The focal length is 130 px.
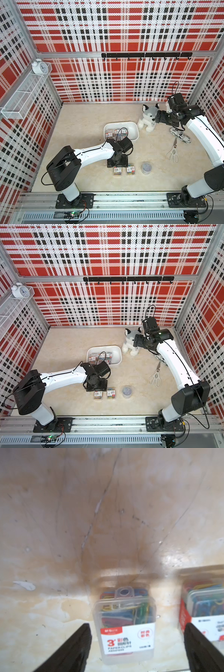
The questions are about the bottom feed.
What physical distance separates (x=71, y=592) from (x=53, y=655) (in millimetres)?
55

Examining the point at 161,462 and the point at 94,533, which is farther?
the point at 94,533

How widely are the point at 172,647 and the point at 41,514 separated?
0.192 m

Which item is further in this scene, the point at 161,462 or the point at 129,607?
the point at 129,607

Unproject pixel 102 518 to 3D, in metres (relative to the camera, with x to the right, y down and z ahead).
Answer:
(-0.006, -0.028, 0.095)

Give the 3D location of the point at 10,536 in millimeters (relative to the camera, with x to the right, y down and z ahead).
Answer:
(-71, -16, 107)

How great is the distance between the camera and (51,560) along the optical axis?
112 mm

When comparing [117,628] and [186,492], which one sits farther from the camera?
[117,628]

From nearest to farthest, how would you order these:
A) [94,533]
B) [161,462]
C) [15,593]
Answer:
[161,462]
[94,533]
[15,593]

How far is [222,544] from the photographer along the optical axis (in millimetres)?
93

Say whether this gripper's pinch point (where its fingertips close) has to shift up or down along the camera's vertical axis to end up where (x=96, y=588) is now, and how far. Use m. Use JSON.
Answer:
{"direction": "up", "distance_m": 0.025}

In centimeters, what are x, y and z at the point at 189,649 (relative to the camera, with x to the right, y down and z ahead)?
(5.3, 5.8, 7.8)

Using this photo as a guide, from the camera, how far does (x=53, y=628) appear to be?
5.69 inches

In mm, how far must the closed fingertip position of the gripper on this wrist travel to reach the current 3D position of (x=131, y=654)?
41

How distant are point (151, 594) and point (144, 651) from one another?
1.97 inches

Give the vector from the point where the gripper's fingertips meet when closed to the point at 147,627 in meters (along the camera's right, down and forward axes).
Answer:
(0.012, 0.003, 0.008)

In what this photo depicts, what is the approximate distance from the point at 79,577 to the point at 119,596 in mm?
38

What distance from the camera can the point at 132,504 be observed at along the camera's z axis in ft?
0.291

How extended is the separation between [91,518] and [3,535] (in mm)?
64

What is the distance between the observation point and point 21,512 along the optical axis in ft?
0.326

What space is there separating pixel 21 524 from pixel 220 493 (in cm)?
14.5

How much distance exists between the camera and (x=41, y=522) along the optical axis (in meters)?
0.101

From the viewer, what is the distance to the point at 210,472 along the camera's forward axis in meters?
0.075

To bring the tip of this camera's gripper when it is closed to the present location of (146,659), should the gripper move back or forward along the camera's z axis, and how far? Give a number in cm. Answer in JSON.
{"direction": "forward", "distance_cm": 2.8}

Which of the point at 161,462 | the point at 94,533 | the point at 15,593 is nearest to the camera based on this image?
the point at 161,462

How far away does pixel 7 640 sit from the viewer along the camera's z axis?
0.155 metres

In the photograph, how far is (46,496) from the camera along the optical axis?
0.306ft
